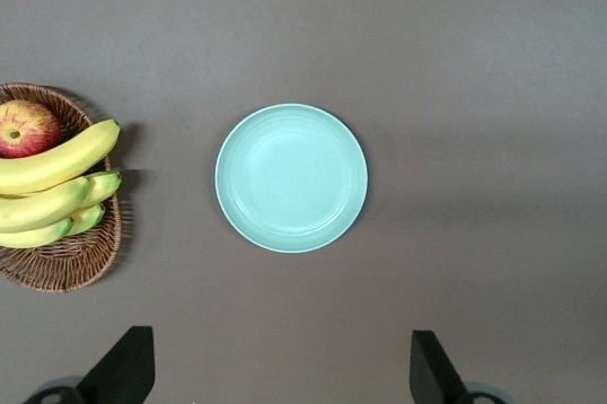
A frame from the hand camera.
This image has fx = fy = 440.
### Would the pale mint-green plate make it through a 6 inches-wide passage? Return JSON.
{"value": false}

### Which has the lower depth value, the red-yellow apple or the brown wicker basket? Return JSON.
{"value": "red-yellow apple"}

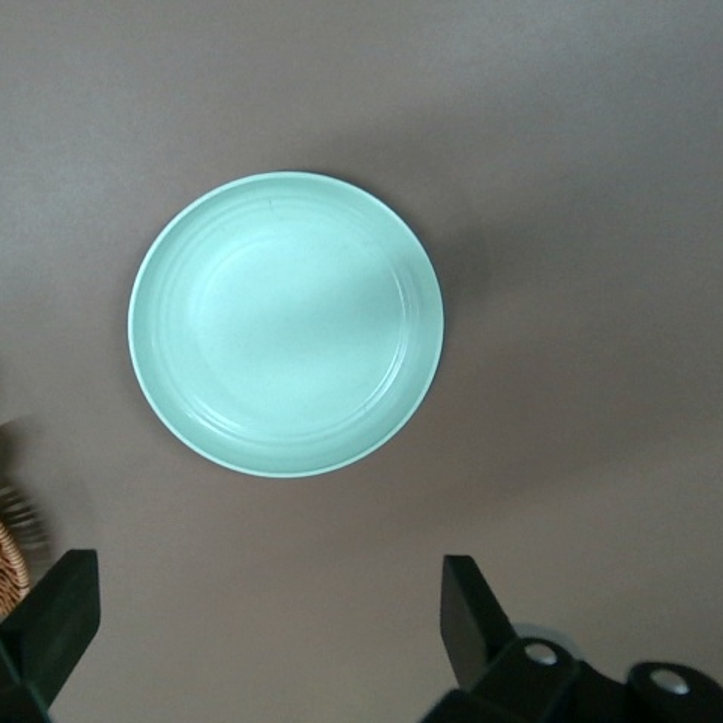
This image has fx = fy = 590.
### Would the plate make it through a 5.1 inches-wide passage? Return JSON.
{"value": false}

